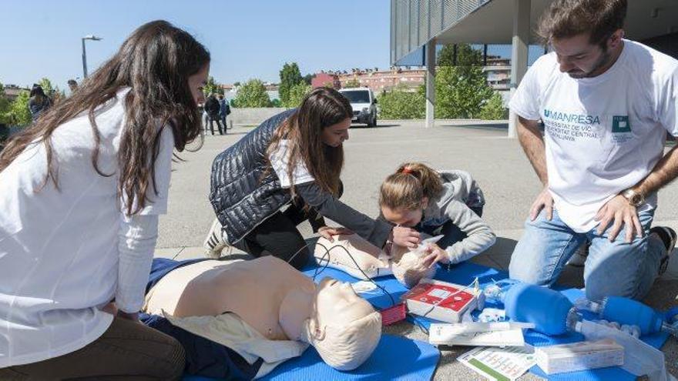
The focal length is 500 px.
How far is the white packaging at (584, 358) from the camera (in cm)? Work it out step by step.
Opposite edges: (535, 362), (624, 351)
Actual size ≈ 36.9 cm
Size in pixels = √((624 - 535)² + (362 - 351)²) = 90 px
Distance = focal length × actual size / size in pixels = 500 × 36.9 / 90 = 205.0 cm
